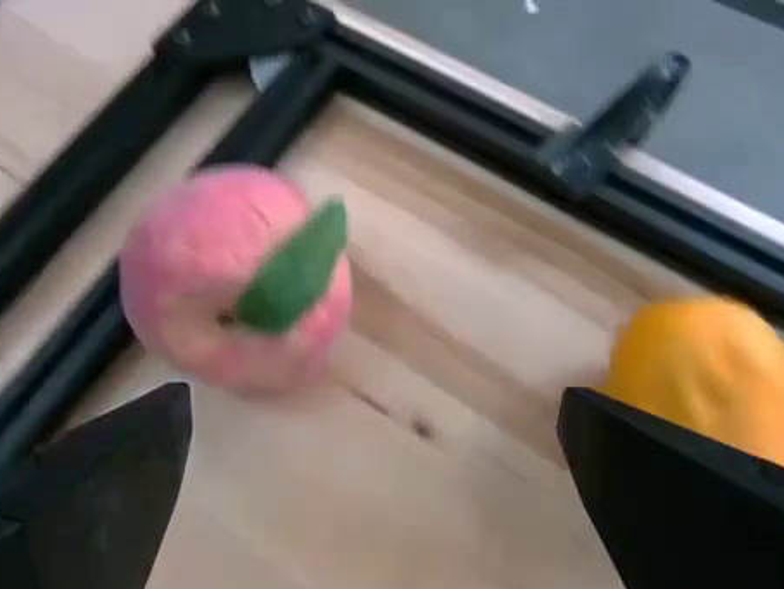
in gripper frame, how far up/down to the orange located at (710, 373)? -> Go 1.0 inches down.
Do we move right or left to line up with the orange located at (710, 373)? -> Going by the photo, right.
